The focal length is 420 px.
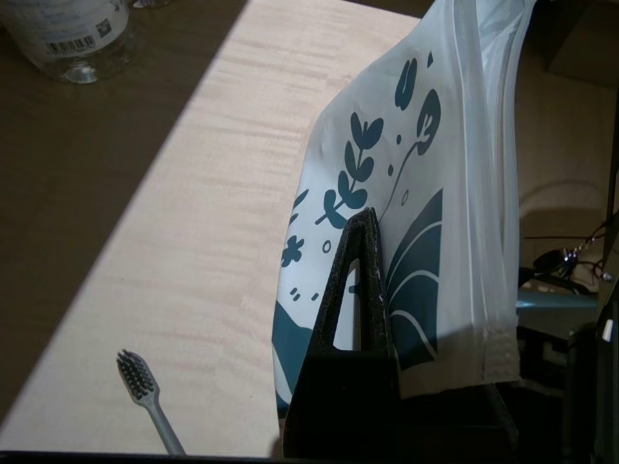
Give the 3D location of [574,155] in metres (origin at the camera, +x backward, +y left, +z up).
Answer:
(-1.229, -0.818, 0.237)

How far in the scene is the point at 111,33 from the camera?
0.268 m

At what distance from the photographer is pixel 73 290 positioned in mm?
223

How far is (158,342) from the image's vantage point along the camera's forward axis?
0.692ft

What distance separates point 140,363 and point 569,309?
0.771 meters

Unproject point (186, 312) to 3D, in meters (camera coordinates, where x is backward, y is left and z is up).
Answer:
(-0.218, 0.062, -0.041)

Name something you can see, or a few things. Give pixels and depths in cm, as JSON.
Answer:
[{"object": "toothbrush", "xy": [144, 396], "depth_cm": 19.5}]

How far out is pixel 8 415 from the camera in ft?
0.644

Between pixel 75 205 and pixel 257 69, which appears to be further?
pixel 257 69

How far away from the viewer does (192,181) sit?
0.836 ft

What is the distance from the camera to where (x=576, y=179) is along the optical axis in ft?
3.911

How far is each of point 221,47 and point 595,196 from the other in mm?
1247

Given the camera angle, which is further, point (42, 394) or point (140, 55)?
point (140, 55)

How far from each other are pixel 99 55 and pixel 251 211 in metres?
0.140

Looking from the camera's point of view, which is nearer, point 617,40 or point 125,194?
point 125,194

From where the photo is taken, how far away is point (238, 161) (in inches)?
10.30

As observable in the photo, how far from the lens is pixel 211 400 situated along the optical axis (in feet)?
0.652

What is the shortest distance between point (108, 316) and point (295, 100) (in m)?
0.174
